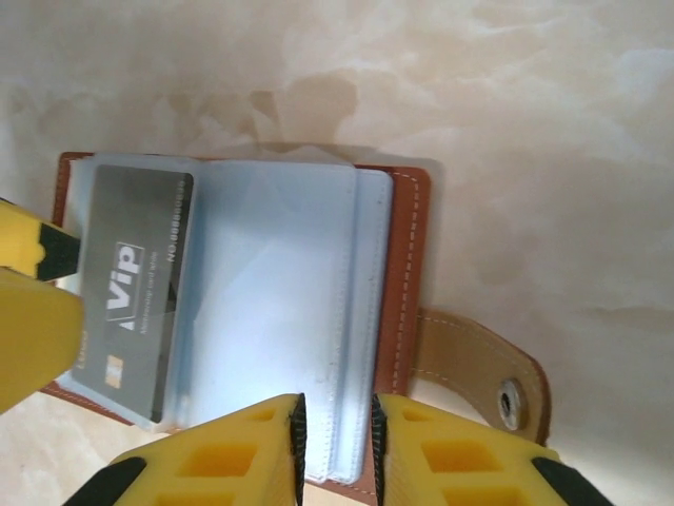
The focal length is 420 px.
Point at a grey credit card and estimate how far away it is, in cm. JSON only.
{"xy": [139, 213], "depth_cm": 14.9}
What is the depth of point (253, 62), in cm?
14.4
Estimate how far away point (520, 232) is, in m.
0.114
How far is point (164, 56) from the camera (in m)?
0.158
